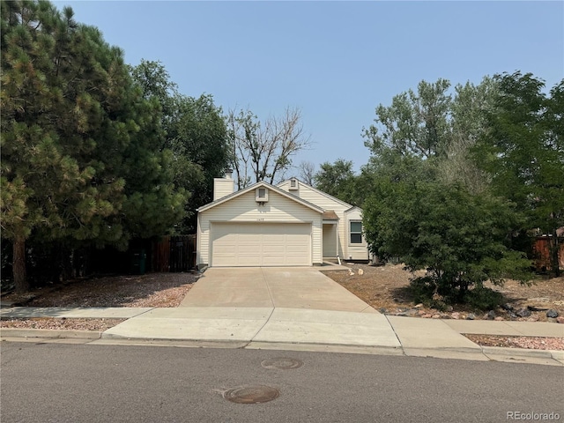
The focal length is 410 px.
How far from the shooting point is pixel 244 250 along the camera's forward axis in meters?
20.2

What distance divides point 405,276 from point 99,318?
38.7ft

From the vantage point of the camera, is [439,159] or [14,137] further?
[439,159]

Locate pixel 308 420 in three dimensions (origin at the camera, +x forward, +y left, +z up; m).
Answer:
(4.05, -0.27, -2.07)

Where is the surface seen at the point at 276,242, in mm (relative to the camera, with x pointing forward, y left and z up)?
(20500, 286, -1564)

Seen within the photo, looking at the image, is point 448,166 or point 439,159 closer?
point 448,166

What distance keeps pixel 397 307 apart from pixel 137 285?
8668mm

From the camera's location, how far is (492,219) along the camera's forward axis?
10.2m

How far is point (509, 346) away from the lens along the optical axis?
22.9 feet

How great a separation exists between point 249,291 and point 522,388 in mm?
8743

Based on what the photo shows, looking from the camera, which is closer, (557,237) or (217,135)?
(557,237)

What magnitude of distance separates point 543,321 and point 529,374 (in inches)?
176

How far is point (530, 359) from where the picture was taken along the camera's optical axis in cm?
650

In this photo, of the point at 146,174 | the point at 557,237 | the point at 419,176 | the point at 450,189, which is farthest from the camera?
the point at 419,176

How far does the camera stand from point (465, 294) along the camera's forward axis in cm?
1058

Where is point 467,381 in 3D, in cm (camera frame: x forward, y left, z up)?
(530, -240, -220)

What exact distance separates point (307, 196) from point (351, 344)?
19682 millimetres

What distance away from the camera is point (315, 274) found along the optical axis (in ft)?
55.9

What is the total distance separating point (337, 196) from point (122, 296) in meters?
30.8

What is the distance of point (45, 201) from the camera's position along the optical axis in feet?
33.2

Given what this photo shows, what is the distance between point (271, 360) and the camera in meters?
6.16

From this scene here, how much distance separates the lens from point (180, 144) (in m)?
28.8

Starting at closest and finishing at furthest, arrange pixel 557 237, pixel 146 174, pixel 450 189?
pixel 450 189 < pixel 146 174 < pixel 557 237
